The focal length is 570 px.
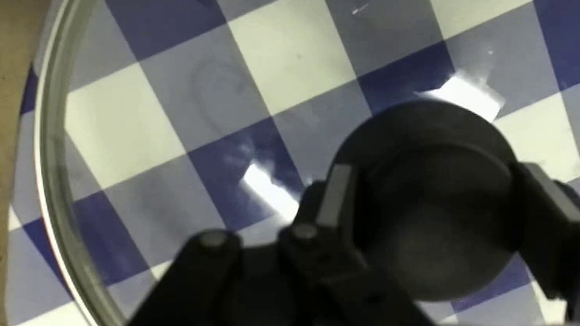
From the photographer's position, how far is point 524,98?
9.65 inches

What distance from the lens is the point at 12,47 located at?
3.137 feet

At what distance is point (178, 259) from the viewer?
116 millimetres

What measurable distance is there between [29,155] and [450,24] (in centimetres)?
18.8

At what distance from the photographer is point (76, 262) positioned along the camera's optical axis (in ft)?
0.672

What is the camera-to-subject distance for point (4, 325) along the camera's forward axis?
1.152 metres

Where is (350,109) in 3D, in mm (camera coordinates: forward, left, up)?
(246, -27, 24)

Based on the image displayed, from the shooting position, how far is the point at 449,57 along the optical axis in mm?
237

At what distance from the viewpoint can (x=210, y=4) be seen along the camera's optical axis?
22.9 cm

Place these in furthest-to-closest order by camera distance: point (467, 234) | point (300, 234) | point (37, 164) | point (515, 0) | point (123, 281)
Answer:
point (123, 281) → point (515, 0) → point (37, 164) → point (467, 234) → point (300, 234)

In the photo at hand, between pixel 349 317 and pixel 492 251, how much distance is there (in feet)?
0.227

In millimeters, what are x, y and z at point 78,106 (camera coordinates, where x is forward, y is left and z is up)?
(245, 88, 24)

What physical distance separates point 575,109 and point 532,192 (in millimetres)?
127

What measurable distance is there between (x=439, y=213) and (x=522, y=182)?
0.025 meters

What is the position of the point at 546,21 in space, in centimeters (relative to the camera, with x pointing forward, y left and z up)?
(23.2, -10.8, 6.0)

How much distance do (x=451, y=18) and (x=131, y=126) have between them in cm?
14.3

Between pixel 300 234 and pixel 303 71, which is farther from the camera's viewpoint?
pixel 303 71

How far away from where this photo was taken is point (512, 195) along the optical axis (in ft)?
0.492

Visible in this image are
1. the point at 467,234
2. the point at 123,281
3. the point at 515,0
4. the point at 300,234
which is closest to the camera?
the point at 300,234

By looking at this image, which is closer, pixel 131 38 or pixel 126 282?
pixel 131 38

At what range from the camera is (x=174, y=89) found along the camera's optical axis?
24.2cm

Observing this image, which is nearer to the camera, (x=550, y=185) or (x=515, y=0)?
(x=550, y=185)

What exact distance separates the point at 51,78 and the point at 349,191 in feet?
0.350
